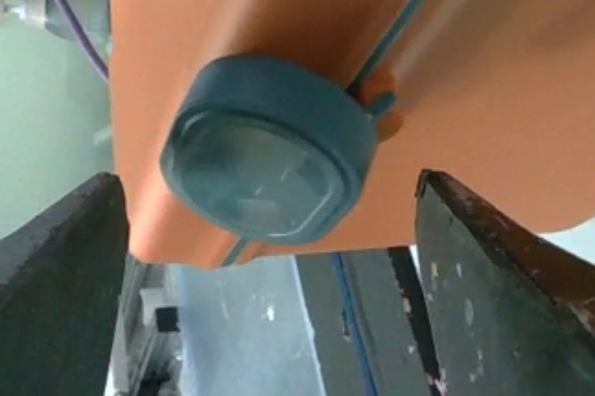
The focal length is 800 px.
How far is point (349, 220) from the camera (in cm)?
20.9
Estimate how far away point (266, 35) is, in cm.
12.8
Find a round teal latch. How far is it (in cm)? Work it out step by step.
Location: (269, 148)
Opposite edges: (181, 108), (359, 197)
Apparent span = √((359 - 181)² + (197 - 108)²) = 199 px
True span ≈ 3.4 cm
Depth = focal length × true span / apparent span = 800 × 3.4 / 199 = 13.7 cm
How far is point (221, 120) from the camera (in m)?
0.13
